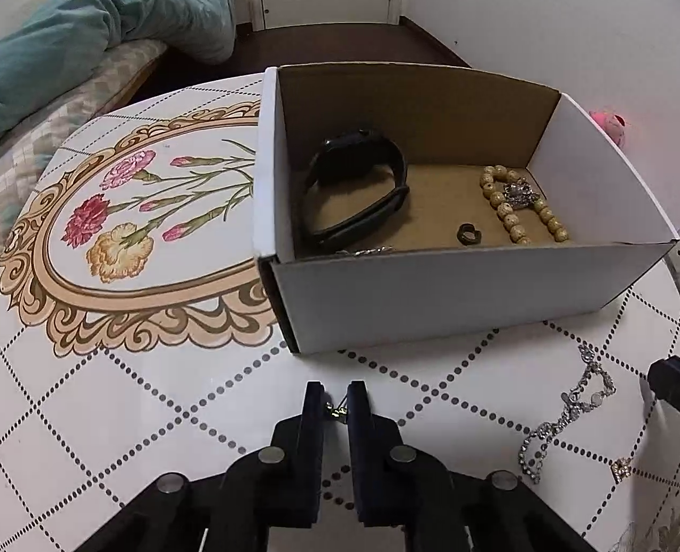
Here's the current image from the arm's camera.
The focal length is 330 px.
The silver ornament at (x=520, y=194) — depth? The depth is 17.8 cm.
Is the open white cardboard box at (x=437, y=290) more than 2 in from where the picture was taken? yes
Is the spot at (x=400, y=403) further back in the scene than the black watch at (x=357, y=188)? no
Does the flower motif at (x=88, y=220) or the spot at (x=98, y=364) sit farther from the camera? The flower motif at (x=88, y=220) is further away.
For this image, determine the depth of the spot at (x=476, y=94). It's roughly 15.4 cm from the lens.
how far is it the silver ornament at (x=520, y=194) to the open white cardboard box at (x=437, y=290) Close to 13.0 cm.
